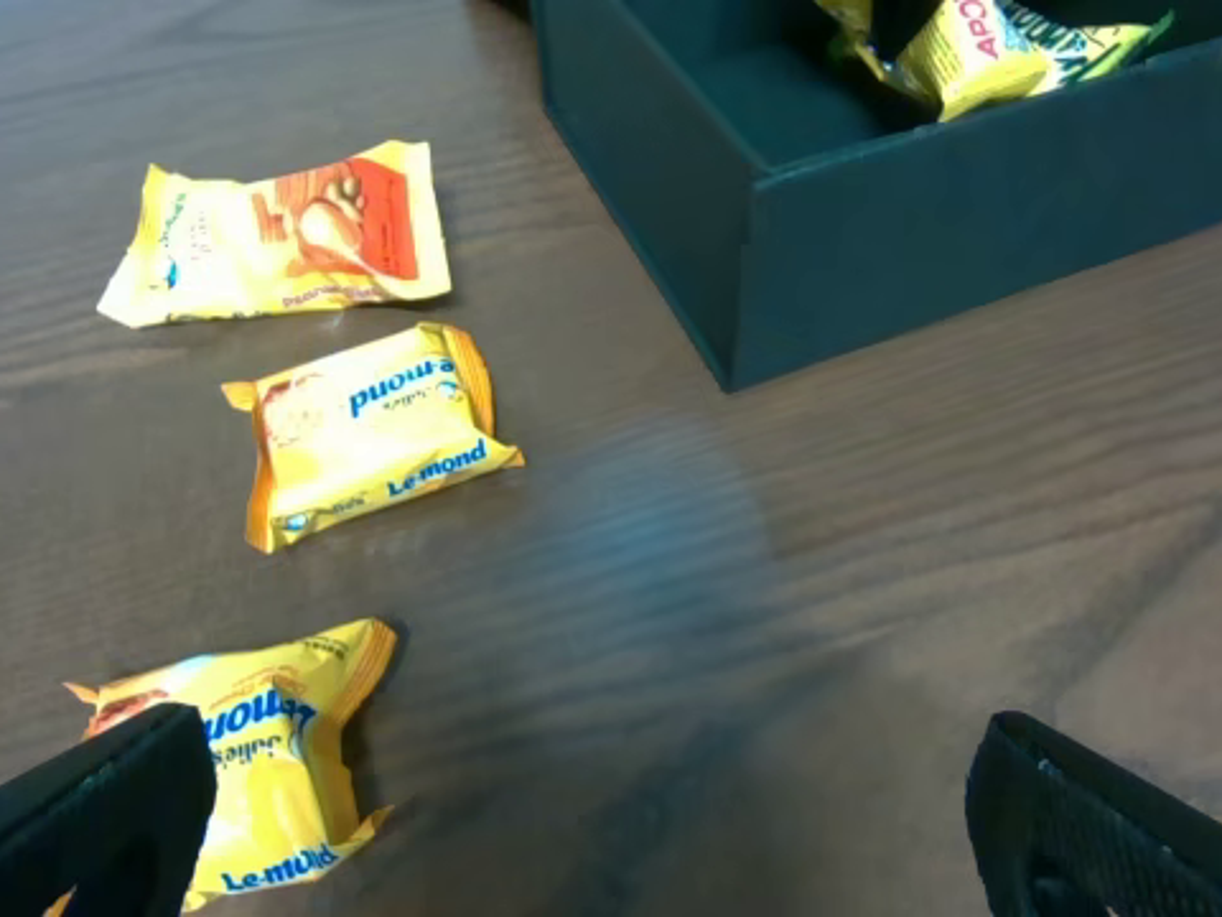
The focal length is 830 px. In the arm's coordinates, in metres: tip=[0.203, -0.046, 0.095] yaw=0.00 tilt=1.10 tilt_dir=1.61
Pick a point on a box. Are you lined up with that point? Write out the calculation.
Box: at (828, 220)
Going straight down, the gripper lands at: (615, 907)
Gap right in the image ≈ 0.061 m
Gap up in the image ≈ 0.149 m
Image right, in the arm's axes = (cos(yaw), sin(yaw)) = (cos(0.00), sin(0.00)) = (1.000, 0.000)
Image up, in the arm's axes = (-sin(yaw), cos(yaw)) = (0.000, 1.000)
Move = gap right × image right + gap up × image up = 0.061 × (1.000, 0.000) + 0.149 × (0.000, 1.000) = (0.061, 0.149) m
Goal = tip + move = (0.203, -0.046) + (0.061, 0.149) = (0.264, 0.103) m
Length of the move = √(0.061² + 0.149²) = 0.161 m
Lined up (within 0.02 m)? 0.161 ≥ 0.02, so no
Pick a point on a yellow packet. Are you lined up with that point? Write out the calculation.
Yellow packet: at (314, 240)
Going straight down, the gripper lands at: (615, 907)
Gap right in the image ≈ -0.098 m
Gap up in the image ≈ 0.197 m
Image right, in the arm's axes = (cos(yaw), sin(yaw)) = (cos(0.00), sin(0.00)) = (1.000, 0.000)
Image up, in the arm's axes = (-sin(yaw), cos(yaw)) = (0.000, 1.000)
Move = gap right × image right + gap up × image up = -0.098 × (1.000, 0.000) + 0.197 × (0.000, 1.000) = (-0.098, 0.197) m
Goal = tip + move = (0.203, -0.046) + (-0.098, 0.197) = (0.105, 0.151) m
Length of the move = √((-0.098)² + 0.197²) = 0.220 m
Lined up (within 0.02 m)? 0.220 ≥ 0.02, so no
